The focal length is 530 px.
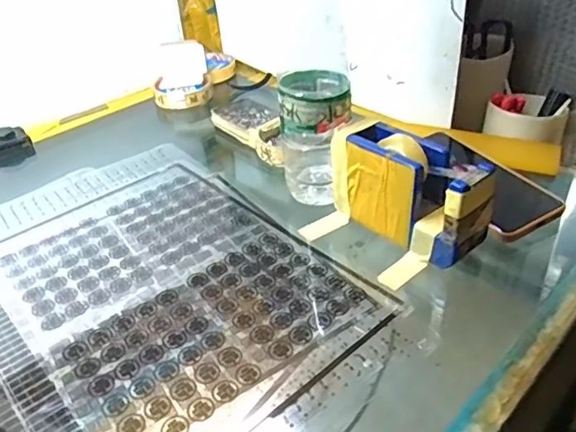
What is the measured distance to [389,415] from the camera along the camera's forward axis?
51.3 cm

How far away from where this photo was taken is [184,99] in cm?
73.1

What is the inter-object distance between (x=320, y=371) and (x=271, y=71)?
23.15 inches

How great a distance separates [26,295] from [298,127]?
10.50 inches

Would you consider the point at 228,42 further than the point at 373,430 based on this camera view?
Yes

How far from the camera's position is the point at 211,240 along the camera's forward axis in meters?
0.480

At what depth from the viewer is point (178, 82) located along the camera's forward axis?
77.7cm

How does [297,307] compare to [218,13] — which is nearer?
[297,307]

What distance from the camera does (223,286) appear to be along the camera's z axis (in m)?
0.426

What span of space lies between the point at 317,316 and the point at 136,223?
21.2 cm

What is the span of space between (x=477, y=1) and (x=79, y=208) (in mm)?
534

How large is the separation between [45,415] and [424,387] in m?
0.361

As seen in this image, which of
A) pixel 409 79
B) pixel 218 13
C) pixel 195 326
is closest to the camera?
pixel 195 326

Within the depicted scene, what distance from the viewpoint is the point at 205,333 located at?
0.386 meters

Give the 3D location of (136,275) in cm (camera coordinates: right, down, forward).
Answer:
(-12.7, 5.0, 44.5)

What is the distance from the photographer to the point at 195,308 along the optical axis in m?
0.409

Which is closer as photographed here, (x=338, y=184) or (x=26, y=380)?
(x=26, y=380)

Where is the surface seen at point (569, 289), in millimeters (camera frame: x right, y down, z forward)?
(219, 57, 414)

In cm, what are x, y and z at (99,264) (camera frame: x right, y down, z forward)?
(-16.3, 4.2, 46.0)

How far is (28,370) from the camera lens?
1.206ft

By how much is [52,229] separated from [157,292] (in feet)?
0.502

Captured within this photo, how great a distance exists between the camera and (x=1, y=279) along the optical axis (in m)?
0.451

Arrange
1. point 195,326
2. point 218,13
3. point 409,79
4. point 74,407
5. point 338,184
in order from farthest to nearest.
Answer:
point 218,13 → point 409,79 → point 338,184 → point 195,326 → point 74,407
